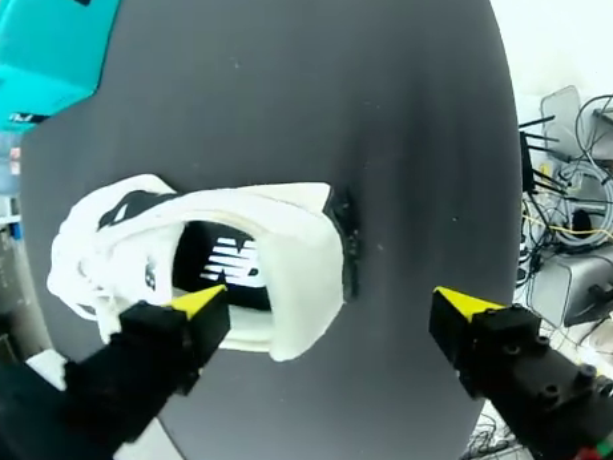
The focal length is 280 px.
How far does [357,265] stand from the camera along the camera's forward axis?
20.3 centimetres

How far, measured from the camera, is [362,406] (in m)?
0.227

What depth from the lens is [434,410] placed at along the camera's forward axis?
217mm

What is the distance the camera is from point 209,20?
0.189m

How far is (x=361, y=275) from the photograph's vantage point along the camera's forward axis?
20.4 cm

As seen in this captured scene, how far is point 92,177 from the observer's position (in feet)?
0.789

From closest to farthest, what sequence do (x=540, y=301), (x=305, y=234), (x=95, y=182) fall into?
(x=305, y=234), (x=95, y=182), (x=540, y=301)

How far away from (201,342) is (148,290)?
0.274ft

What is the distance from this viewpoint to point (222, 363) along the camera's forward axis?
0.244 metres

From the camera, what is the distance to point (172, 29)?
197 mm

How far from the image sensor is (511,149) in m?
0.167

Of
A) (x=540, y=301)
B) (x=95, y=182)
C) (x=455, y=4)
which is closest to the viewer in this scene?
(x=455, y=4)

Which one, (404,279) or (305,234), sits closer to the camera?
(305,234)

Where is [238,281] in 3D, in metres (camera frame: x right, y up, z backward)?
(-0.043, -0.033, -0.173)

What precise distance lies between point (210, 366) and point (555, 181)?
104.6cm

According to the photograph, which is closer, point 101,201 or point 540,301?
point 101,201

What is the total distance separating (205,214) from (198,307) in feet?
0.183

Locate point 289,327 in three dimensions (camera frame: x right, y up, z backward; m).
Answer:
(-0.007, -0.037, -0.103)

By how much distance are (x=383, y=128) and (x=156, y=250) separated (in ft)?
0.551

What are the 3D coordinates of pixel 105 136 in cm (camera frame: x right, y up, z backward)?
(-21.6, 9.0, -22.9)

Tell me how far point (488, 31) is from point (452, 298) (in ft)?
0.718

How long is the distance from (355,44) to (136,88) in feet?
0.695
